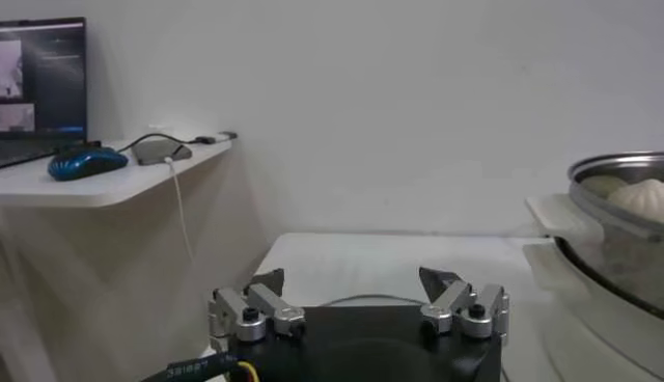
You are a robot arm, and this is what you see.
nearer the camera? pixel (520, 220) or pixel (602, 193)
Pixel (602, 193).
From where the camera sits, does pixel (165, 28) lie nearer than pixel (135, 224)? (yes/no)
Yes.
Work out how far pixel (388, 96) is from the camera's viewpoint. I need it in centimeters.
64.8 cm.
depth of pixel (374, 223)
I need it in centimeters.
73.5 cm.
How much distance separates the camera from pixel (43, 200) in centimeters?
41.8 cm.
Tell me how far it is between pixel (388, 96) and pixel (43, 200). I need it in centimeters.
55.3 cm.
